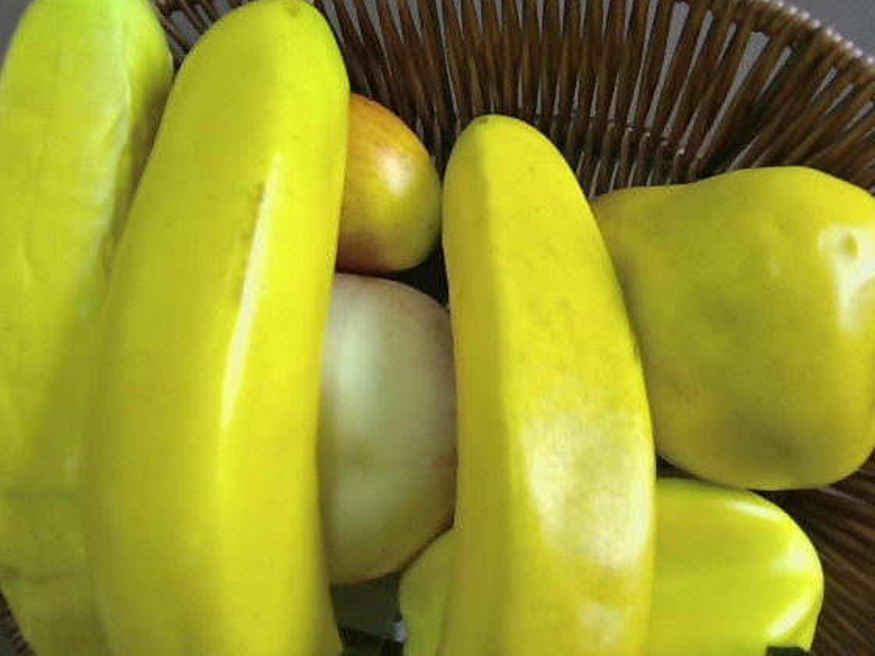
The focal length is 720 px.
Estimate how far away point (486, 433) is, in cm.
13.7
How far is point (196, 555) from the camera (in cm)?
12.5
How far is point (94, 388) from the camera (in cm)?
13.6
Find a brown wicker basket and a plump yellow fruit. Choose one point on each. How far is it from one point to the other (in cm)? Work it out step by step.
Brown wicker basket: pixel (664, 74), depth: about 21.3 cm
Plump yellow fruit: pixel (557, 472), depth: about 13.2 cm
Gap in the image plane: about 10.3 cm
Depth gap = 21.3 - 13.2 = 8.1 cm
Distance = sqrt(gap in the image plane^2 + depth gap^2) = sqrt(10.3^2 + 8.1^2) = 13.1 cm
